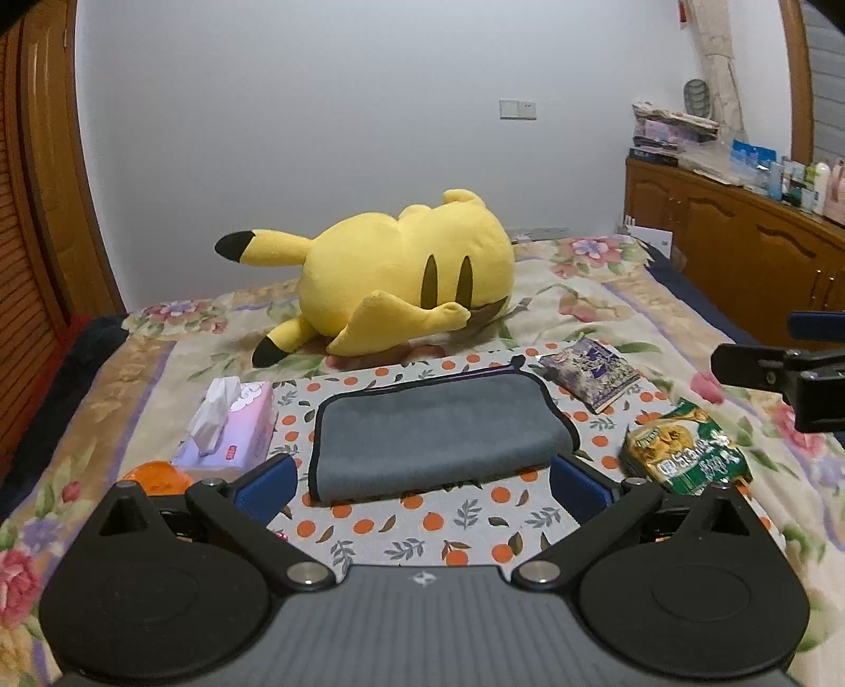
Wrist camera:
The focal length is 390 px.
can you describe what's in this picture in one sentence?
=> a black gripper with blue pads is open over a bed with a floral cover, where a big yellow plush toy, a tissue box, a grey cloth item and some snack packets are lying.
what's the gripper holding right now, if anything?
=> nothing, it's empty
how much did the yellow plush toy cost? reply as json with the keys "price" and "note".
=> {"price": null, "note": "can't tell the price from the photo"}
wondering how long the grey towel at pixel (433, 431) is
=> It's about 0.308 meters long.
